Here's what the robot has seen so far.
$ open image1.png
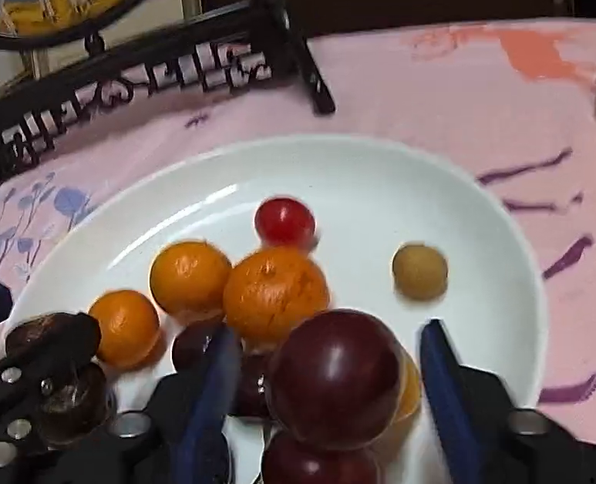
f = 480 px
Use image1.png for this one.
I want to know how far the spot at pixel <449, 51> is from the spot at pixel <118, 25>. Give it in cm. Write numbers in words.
One hundred two centimetres
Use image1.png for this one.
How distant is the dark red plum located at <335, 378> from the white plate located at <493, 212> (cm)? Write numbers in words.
Thirteen centimetres
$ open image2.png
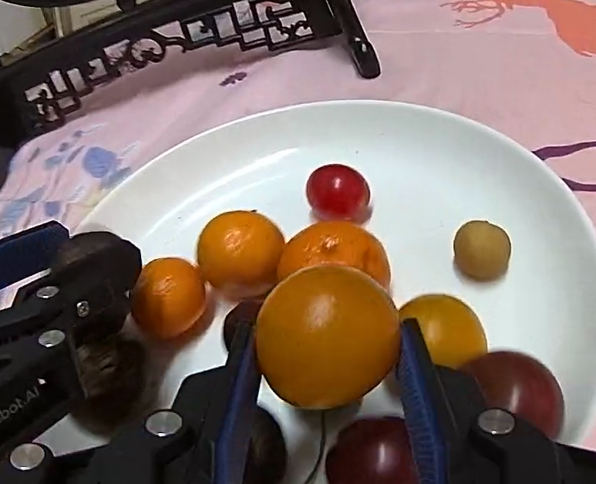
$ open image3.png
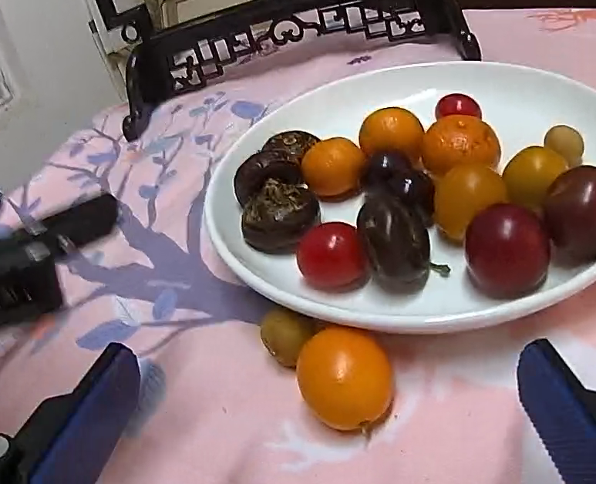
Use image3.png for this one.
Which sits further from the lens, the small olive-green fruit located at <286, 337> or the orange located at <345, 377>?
The small olive-green fruit
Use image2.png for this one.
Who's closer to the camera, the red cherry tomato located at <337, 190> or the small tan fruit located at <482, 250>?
The small tan fruit
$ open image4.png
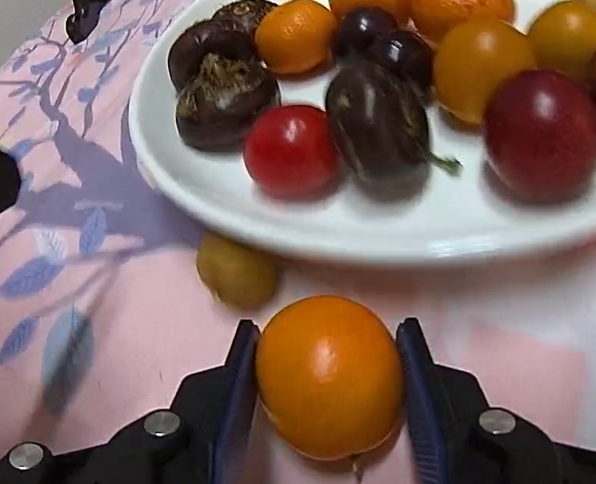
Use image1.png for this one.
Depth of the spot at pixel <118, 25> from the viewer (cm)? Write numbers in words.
One hundred twelve centimetres
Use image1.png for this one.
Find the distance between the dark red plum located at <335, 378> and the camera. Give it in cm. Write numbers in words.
Eleven centimetres
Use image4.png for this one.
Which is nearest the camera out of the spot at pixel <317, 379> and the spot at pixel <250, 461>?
The spot at pixel <317, 379>
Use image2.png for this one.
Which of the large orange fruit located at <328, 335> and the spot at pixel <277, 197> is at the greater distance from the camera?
The spot at pixel <277, 197>
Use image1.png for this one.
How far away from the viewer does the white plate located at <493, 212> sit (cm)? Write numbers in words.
Twenty centimetres
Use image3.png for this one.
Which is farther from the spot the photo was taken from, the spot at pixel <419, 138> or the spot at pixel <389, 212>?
The spot at pixel <419, 138>
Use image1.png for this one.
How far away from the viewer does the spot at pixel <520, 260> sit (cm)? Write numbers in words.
Eighteen centimetres
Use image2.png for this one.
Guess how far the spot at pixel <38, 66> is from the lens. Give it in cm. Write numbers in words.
Thirty-nine centimetres
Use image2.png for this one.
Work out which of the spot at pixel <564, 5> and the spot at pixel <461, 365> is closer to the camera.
The spot at pixel <461, 365>
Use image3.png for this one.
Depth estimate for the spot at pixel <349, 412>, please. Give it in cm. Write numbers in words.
Sixteen centimetres
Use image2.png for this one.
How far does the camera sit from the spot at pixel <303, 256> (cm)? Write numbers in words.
Nineteen centimetres
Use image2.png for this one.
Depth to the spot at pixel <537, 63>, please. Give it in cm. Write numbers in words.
Thirty-two centimetres
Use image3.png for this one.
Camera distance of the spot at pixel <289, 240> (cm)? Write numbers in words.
Twenty-four centimetres
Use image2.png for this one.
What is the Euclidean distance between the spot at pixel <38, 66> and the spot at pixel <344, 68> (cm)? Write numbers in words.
Twenty-nine centimetres
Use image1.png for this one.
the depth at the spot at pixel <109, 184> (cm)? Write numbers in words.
Thirty-eight centimetres
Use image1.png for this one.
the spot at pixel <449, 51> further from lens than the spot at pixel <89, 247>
Yes
